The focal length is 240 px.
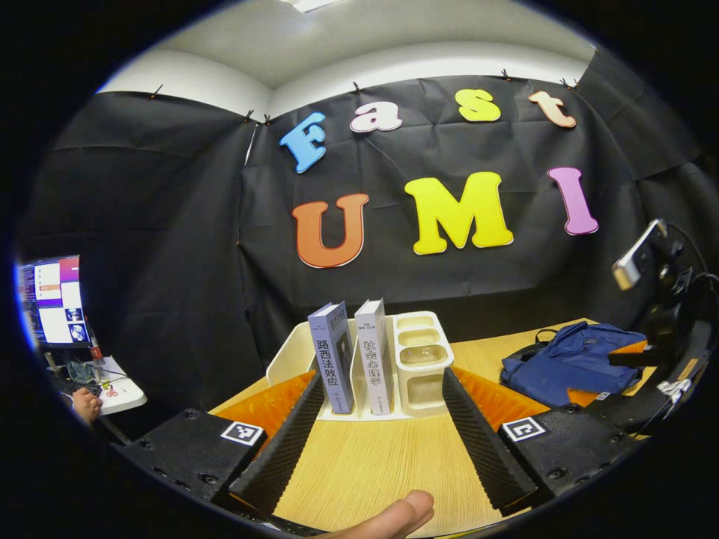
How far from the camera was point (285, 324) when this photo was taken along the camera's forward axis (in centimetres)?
86.8

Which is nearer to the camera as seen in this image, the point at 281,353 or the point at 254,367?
the point at 281,353

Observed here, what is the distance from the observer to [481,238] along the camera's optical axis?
2.193 feet

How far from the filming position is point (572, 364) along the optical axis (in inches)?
11.28

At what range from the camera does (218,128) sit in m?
0.801

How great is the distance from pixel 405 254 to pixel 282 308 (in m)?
0.509

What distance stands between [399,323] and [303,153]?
855 mm

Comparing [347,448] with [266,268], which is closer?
[347,448]

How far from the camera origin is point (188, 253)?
71.7 centimetres

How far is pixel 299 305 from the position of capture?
84.1 cm

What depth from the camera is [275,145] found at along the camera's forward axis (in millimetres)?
917

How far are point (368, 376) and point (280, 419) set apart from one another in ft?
1.022

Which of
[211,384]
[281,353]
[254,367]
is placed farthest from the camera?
[254,367]

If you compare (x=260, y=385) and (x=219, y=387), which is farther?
(x=219, y=387)

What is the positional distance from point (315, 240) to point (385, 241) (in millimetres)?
247

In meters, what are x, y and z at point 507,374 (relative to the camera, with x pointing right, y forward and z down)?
(0.313, 0.389, 0.259)

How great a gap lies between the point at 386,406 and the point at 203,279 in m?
0.788

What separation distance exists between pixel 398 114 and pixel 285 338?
112.0 cm

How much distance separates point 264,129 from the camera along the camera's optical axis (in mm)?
963

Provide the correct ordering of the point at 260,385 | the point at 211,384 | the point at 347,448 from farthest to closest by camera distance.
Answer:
the point at 211,384, the point at 260,385, the point at 347,448

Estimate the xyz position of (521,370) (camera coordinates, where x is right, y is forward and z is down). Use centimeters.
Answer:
(32.2, 35.4, 23.3)

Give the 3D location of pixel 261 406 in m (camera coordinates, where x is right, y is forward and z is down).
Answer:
(-0.051, 0.092, 0.076)

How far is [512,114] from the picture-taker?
584 millimetres
